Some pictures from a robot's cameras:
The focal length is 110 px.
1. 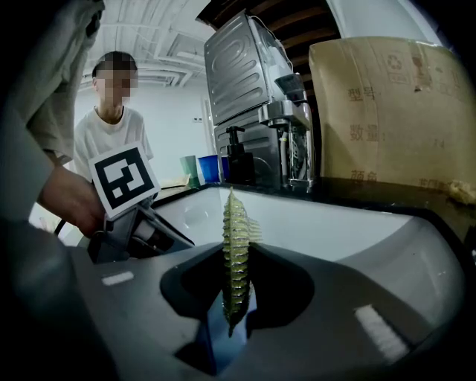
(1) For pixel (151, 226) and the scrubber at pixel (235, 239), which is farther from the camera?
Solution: pixel (151, 226)
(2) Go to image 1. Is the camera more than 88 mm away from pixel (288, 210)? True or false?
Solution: true
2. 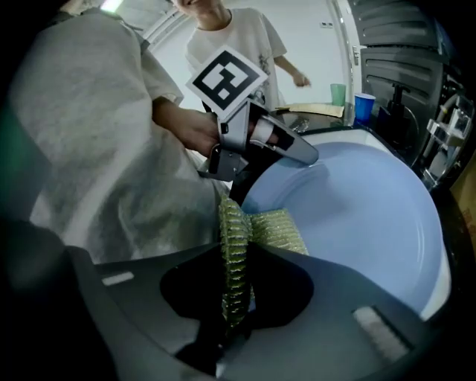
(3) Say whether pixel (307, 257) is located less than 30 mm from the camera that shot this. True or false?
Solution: false
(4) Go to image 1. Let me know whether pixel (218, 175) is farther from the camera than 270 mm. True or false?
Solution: true
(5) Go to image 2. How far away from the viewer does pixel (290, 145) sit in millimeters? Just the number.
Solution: 132
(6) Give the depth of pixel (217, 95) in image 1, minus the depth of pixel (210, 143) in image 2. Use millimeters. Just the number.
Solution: 477
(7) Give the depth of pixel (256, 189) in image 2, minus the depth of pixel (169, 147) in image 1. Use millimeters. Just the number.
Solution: -1569
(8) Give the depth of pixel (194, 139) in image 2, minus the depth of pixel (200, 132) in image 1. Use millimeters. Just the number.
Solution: -1956
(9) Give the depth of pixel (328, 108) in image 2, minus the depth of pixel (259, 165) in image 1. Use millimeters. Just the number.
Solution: -345
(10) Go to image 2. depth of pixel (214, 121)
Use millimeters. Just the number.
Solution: 142
